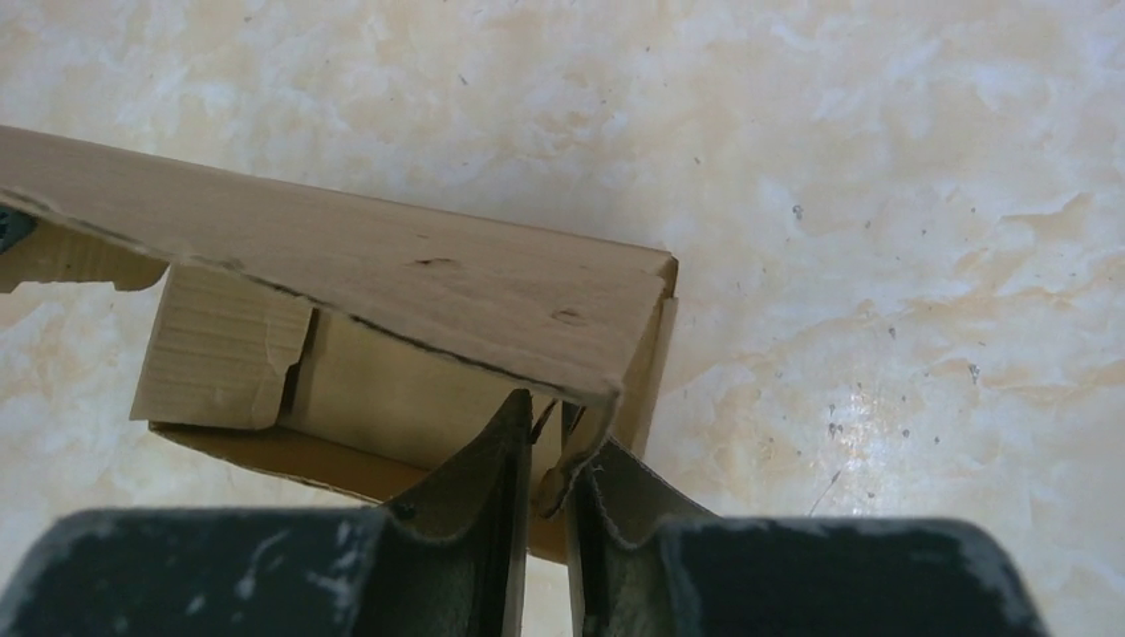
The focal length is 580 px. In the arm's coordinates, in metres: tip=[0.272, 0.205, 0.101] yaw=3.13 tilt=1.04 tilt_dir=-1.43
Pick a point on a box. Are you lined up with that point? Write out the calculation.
Box: pixel (325, 351)
Going straight down, the gripper lands at: (605, 405)
Error right in the picture: about -0.119 m
Error up in the picture: about 0.024 m
Picture right, in the arm's axes = (cos(yaw), sin(yaw)) = (cos(3.13), sin(3.13)) = (-1.000, 0.012)
Picture up, in the arm's axes = (-sin(yaw), cos(yaw)) = (-0.012, -1.000)
Move = error right * picture right + error up * picture up = -0.119 * (-1.000, 0.012) + 0.024 * (-0.012, -1.000) = (0.119, -0.025) m
New position = tip + move = (0.272, 0.205) + (0.119, -0.025) = (0.391, 0.180) m
Distance to move = sqrt(0.119^2 + (-0.025)^2) = 0.122 m
Lined up (within 0.02 m)? 0.122 >= 0.02, so no
